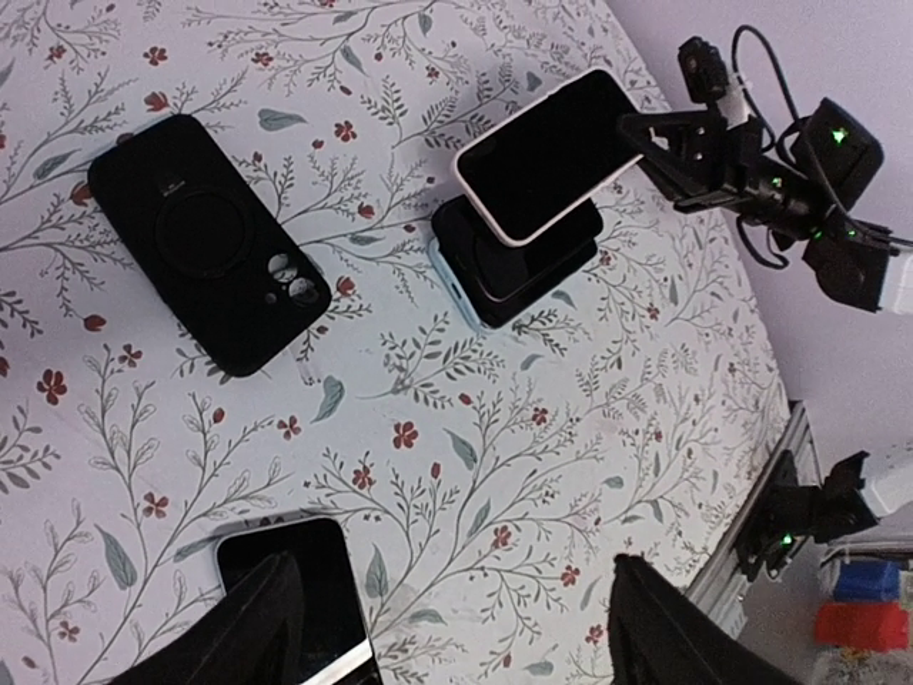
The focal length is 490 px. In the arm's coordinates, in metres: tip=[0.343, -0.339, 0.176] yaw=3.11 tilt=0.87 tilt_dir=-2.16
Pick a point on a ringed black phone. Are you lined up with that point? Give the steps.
Ringed black phone: at (220, 260)
Going straight down, the gripper lands at: (281, 508)
Gap right in the picture: about -0.046 m
Gap up in the picture: about 0.125 m
Picture right, in the arm's axes = (cos(yaw), sin(yaw)) = (cos(3.11), sin(3.11)) = (-1.000, 0.032)
Picture up, in the arm's axes = (-sin(yaw), cos(yaw)) = (-0.032, -1.000)
Move = gap right * picture right + gap up * picture up = -0.046 * (-1.000, 0.032) + 0.125 * (-0.032, -1.000) = (0.042, -0.126) m
Goal = tip + move = (0.343, -0.339) + (0.042, -0.126) = (0.385, -0.465) m
Length of the move = sqrt(0.042^2 + (-0.126)^2) = 0.133 m
Lined up (within 0.02 m)? 0.133 >= 0.02, so no
